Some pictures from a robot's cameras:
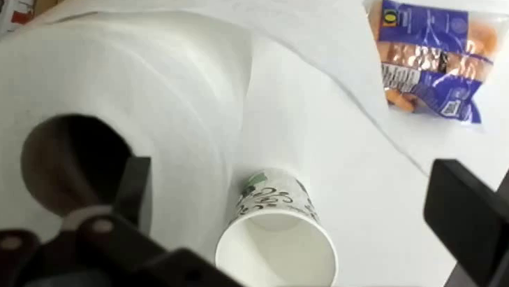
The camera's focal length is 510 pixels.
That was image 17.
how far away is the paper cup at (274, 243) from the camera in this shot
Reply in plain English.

About 46.8 cm from the camera.

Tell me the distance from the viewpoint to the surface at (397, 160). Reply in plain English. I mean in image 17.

Close to 47.0 cm.

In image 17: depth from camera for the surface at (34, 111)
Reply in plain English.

The depth is 16.3 cm.

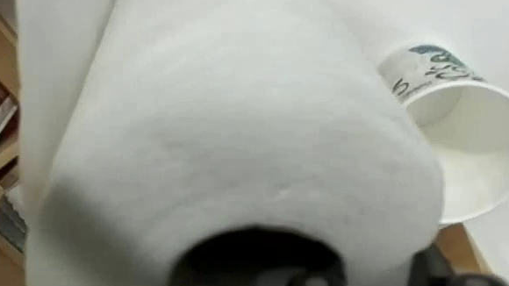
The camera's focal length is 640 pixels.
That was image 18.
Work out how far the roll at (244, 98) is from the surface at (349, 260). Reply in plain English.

Approximately 4.4 cm.

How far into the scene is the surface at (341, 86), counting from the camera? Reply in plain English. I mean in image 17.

About 42.8 cm.

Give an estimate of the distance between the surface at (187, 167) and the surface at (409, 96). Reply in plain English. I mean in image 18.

24.3 cm or so.

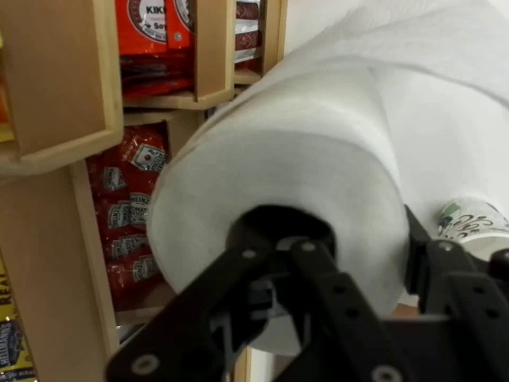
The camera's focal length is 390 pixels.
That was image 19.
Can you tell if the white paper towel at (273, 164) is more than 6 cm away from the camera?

Yep.

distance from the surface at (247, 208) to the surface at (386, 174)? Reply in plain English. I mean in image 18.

~3.1 cm

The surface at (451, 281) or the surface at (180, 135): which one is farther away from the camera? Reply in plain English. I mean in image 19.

The surface at (180, 135) is further.

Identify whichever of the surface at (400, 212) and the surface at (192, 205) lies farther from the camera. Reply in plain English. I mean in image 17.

the surface at (400, 212)

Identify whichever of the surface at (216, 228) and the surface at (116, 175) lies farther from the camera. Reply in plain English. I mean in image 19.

The surface at (116, 175) is farther.

